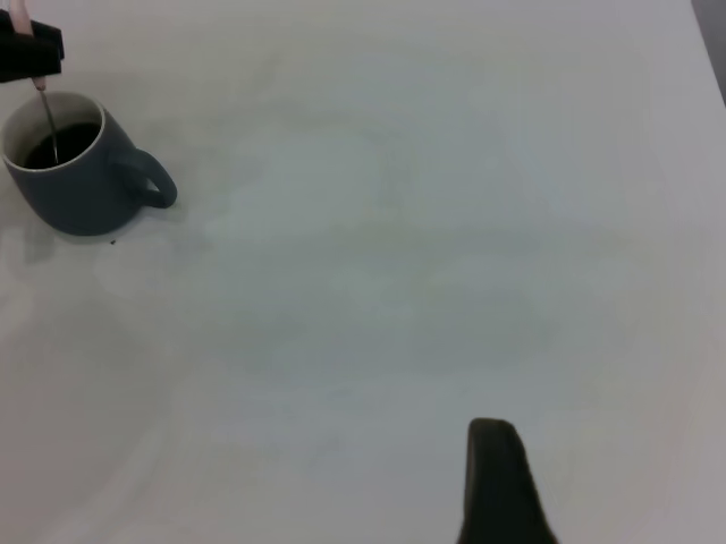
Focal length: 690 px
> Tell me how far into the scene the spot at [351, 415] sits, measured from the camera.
The spot at [351, 415] is at a depth of 48.1 cm.
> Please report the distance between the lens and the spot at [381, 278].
Looking through the camera, the spot at [381, 278] is about 53.2 cm away.
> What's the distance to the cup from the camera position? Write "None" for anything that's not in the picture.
The picture puts the cup at a depth of 50.5 cm.
